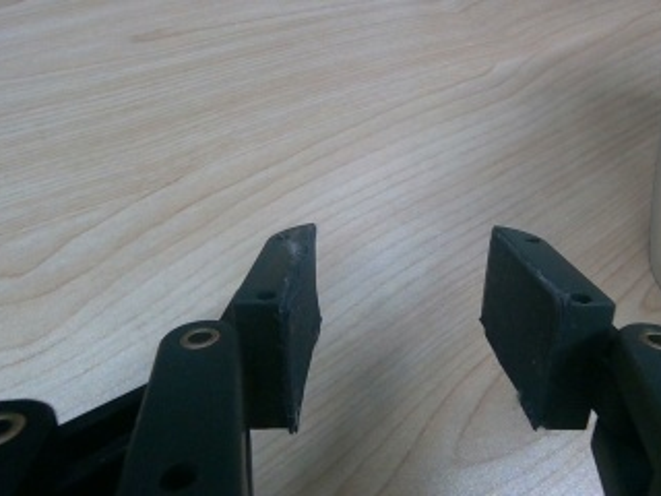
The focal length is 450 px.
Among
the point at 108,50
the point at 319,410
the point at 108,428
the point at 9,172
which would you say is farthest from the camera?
the point at 108,50

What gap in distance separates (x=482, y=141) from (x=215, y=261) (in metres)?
0.122

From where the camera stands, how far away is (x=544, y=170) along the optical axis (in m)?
0.183

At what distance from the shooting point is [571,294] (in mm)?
72

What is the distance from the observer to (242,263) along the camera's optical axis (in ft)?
0.500

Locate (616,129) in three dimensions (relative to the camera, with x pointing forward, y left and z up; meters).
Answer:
(0.201, -0.135, 0.056)

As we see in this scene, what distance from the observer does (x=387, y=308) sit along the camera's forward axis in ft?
0.477

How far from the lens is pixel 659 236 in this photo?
0.523ft

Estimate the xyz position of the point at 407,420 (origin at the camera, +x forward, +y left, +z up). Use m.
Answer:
(0.126, -0.022, -0.049)

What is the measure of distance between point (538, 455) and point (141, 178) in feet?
0.528

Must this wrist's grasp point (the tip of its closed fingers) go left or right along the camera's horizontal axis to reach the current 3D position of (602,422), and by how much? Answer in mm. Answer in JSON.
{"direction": "right", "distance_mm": 27}

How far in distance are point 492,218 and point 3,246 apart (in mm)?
169

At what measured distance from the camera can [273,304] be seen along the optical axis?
2.95 inches

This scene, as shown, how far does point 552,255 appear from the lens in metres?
0.086

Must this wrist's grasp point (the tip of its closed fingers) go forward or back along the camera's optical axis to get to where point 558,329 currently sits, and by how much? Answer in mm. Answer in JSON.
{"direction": "back", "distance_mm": 40}

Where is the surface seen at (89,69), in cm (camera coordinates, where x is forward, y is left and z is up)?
(20.5, 10.6, 7.9)

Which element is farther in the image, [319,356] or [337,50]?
[337,50]

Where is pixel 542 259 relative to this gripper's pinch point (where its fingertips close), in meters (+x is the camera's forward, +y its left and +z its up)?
(-0.028, -0.024, 0.005)

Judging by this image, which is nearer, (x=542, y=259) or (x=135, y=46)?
(x=542, y=259)

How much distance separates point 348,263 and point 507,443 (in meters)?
0.073

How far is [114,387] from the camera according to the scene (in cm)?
12.9

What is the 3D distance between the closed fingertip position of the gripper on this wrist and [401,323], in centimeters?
3.5

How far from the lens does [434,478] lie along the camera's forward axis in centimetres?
11.8

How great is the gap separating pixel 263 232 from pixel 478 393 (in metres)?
0.088

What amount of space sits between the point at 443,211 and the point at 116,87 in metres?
0.148

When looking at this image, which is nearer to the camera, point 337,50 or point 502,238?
point 502,238

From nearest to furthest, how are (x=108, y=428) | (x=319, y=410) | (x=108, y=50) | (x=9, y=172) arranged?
1. (x=108, y=428)
2. (x=319, y=410)
3. (x=9, y=172)
4. (x=108, y=50)
